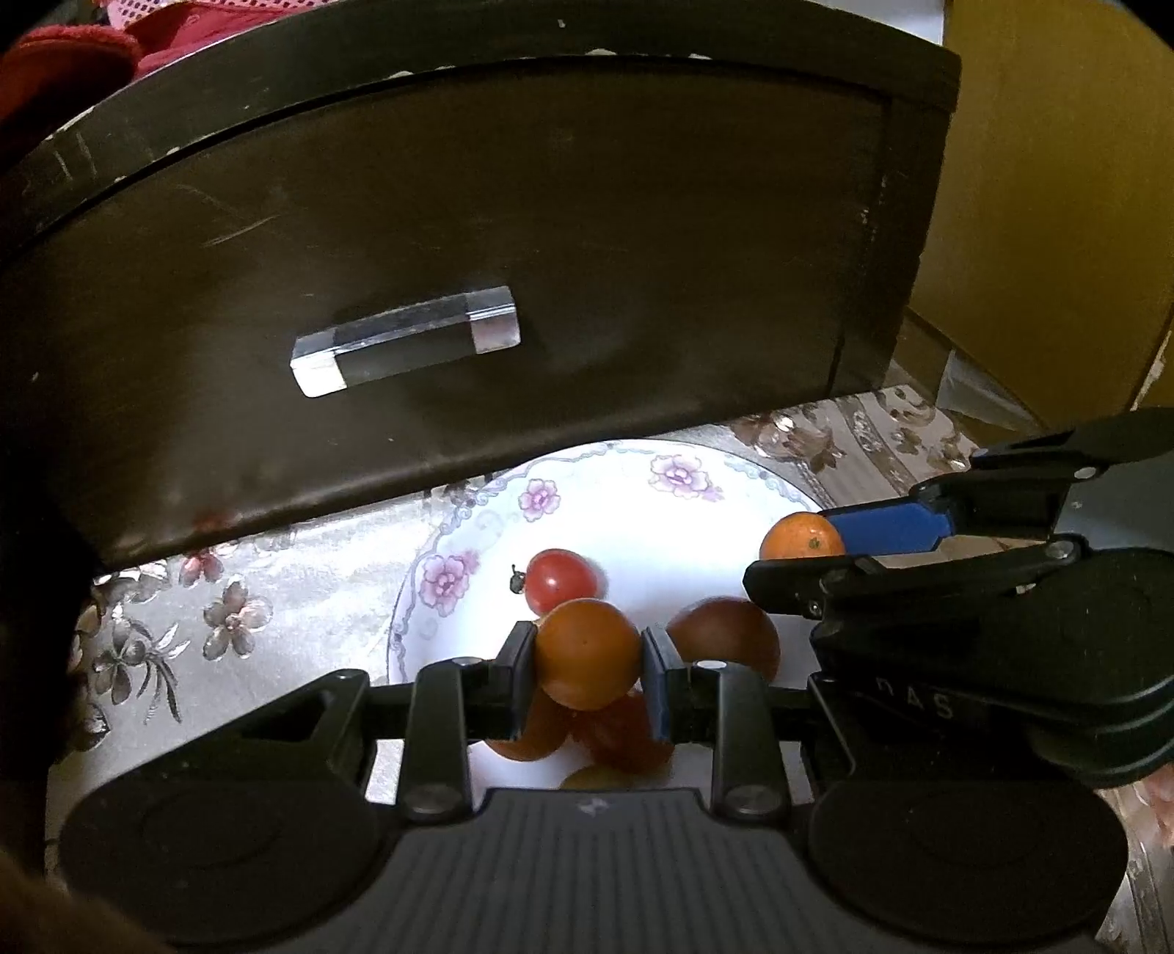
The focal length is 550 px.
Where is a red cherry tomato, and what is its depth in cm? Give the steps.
Position in the image: (562, 580)
Opposite edges: (523, 588), (595, 566)
Size in the image = √((595 − 523)² + (588 − 566)²) = 75 px
Real size ≈ 2.9 cm
Depth = focal length × real size / size in the image = 550 × 2.9 / 75 = 21.3 cm
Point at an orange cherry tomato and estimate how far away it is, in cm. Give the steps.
Position in the image: (588, 654)
Opposite edges: (588, 598), (588, 712)
Size in the image = 712 − 598 = 114 px
Real size ≈ 3.0 cm
Depth = focal length × real size / size in the image = 550 × 3.0 / 114 = 14.5 cm
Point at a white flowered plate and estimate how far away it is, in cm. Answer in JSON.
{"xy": [661, 485], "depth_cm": 23.8}
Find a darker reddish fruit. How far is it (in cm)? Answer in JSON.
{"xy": [727, 635], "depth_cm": 16.8}
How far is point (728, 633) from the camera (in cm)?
16.8
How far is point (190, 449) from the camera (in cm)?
20.1
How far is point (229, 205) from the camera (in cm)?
13.9
